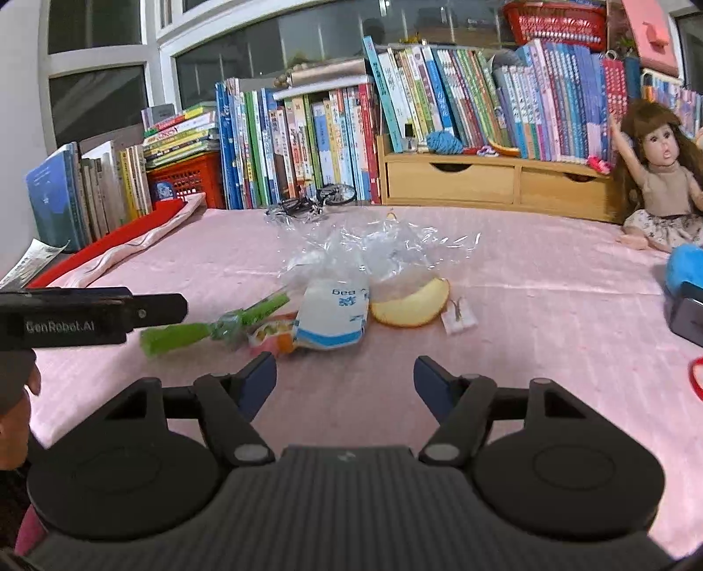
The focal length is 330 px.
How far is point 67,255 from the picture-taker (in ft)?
1.53

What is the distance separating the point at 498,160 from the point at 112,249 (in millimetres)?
698

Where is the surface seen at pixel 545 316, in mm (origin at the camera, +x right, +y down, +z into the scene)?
(176, 31, 253)

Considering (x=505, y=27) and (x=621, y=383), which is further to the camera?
(x=505, y=27)

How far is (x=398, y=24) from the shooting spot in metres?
0.66

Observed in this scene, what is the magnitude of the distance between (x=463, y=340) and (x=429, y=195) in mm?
389

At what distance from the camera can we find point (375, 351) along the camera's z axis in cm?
24.7

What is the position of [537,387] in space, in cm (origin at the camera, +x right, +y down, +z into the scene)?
(5.2, 2.9, 7.7)

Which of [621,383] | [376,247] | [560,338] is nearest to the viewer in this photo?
[621,383]

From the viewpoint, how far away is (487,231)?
42.6cm

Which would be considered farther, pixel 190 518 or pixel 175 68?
pixel 175 68

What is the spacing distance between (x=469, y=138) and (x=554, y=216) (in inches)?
8.80

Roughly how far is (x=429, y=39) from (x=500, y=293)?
0.73m

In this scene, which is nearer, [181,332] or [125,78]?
[181,332]

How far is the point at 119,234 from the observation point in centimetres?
53.1

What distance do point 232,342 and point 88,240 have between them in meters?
0.54

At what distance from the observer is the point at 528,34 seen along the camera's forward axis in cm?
41.3

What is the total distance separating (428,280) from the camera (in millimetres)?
288

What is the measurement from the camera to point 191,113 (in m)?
0.63

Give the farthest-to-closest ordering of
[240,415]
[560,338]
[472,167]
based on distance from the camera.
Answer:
1. [472,167]
2. [560,338]
3. [240,415]

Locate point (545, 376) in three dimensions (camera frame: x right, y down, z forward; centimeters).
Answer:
(14.0, 6.8, 19.6)

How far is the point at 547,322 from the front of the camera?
245mm

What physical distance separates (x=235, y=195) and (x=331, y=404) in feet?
2.04
